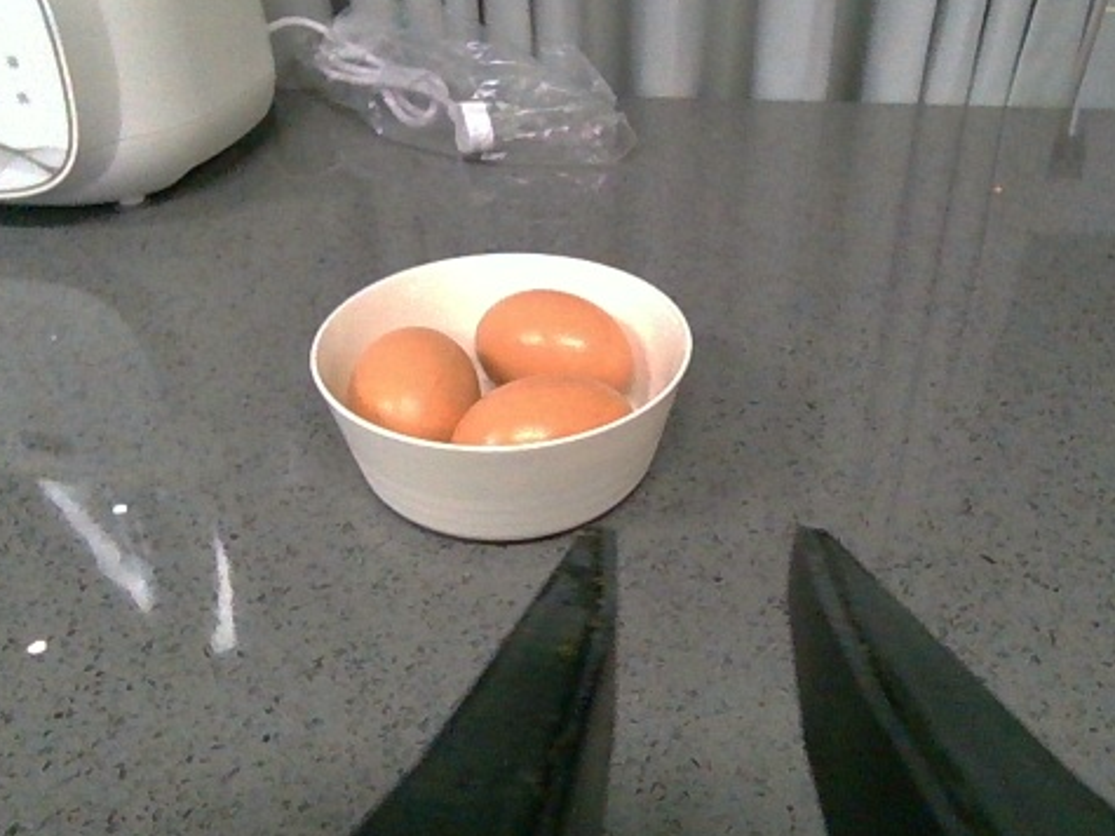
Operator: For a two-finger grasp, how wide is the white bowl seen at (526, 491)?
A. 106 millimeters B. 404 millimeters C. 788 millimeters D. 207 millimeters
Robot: A.
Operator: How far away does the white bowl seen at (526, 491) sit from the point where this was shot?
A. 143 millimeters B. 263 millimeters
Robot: B.
